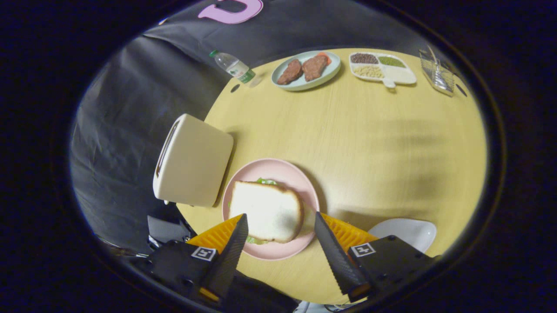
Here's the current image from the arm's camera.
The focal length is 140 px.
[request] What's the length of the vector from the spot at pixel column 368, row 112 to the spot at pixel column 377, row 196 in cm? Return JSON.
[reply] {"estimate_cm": 16.9}
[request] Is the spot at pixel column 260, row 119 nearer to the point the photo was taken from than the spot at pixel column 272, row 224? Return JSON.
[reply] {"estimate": false}
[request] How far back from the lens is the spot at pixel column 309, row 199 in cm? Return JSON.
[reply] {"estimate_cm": 21.1}
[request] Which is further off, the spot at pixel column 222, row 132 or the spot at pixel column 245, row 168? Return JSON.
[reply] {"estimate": "spot at pixel column 222, row 132"}
